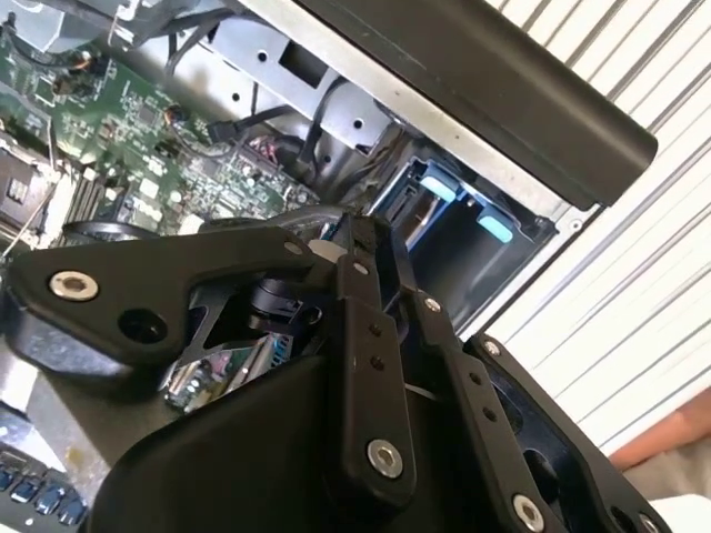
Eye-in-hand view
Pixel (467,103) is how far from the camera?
I'd estimate 16.2 cm.

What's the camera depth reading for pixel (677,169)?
I'd estimate 32.2 cm.

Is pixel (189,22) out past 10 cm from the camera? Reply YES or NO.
YES

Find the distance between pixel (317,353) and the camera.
Its depth is about 9.5 cm.

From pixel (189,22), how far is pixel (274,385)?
Close to 20.3 cm.

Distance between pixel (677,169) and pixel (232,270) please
~35.7 cm

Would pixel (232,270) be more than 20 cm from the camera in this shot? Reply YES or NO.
NO

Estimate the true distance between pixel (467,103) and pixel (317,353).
Best guess: 11.5 cm.

